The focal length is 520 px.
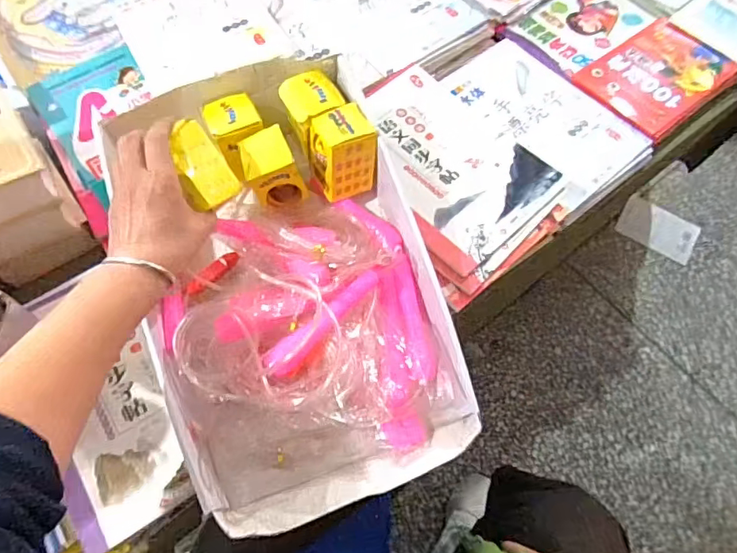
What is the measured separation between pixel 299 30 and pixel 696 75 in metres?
0.548

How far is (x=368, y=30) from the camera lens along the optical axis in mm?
711

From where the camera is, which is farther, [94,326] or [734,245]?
[734,245]

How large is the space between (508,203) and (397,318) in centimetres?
19.7

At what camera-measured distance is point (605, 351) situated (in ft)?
3.800

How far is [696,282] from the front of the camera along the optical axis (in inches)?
48.49

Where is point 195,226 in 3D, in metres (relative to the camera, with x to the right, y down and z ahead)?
(-0.145, -0.042, 0.429)

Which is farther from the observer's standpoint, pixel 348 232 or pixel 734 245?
pixel 734 245

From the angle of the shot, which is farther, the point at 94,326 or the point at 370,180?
the point at 370,180

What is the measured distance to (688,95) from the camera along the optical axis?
28.18 inches

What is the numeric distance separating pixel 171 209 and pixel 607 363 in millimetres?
1020

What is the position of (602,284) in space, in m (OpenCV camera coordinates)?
(0.534, 0.018, 1.229)

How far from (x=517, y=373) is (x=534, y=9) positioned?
0.700m

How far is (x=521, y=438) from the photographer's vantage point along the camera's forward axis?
1.075 metres

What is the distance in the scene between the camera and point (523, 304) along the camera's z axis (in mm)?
1188

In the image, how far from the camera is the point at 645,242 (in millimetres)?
1277

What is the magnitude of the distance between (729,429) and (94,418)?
3.842ft

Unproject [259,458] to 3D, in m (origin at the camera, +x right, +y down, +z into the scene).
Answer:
(-0.099, 0.165, 0.474)

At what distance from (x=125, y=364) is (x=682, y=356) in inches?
44.19

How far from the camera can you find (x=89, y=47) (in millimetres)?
701

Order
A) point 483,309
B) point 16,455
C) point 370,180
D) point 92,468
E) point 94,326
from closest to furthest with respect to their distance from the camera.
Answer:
point 16,455 < point 94,326 < point 92,468 < point 370,180 < point 483,309

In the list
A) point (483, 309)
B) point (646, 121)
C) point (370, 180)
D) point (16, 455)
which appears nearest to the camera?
point (16, 455)

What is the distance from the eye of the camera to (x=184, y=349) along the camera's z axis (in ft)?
1.530
